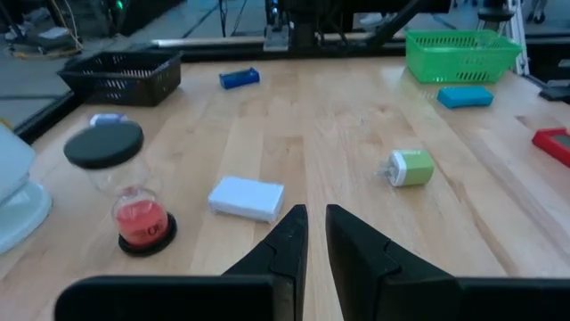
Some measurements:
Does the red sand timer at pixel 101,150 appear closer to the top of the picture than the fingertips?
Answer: Yes.
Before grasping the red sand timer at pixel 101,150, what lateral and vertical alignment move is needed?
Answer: 12.2 centimetres left and 0.4 centimetres up should do it.
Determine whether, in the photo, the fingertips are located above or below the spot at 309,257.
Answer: The fingertips appear above the spot at 309,257 in the photo.
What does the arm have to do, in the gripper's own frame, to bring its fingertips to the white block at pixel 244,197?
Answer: The TCP reaches the white block at pixel 244,197 after a tool-frame translation of 4.8 centimetres left, 5.9 centimetres down and 13.0 centimetres forward.
